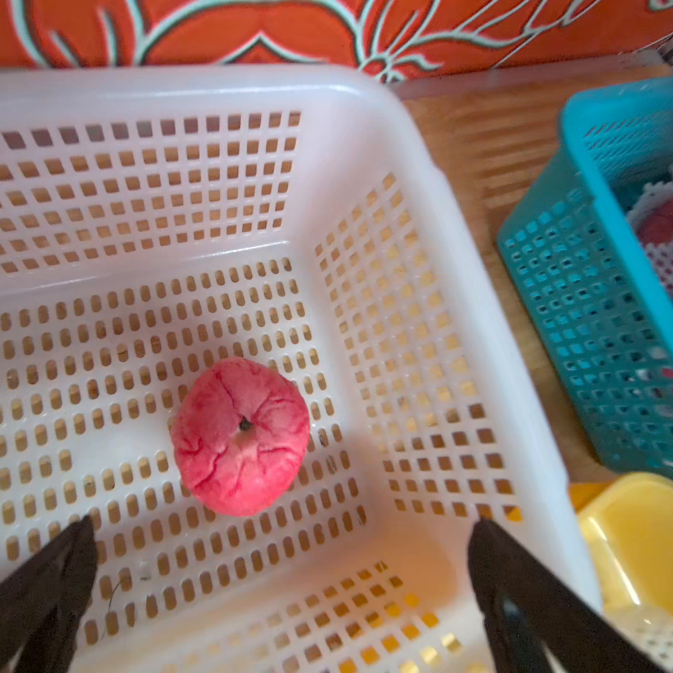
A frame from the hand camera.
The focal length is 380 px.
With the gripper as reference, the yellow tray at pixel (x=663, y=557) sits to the right.
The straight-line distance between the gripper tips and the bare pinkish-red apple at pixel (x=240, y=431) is 71 millimeters.
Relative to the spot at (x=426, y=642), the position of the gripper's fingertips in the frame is higher.
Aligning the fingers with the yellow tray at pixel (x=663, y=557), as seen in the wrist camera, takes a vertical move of 140 millimeters down.
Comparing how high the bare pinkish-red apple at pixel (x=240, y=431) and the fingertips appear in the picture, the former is higher.
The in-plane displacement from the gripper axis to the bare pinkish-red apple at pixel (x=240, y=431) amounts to 18 millimeters left and 24 millimeters down.
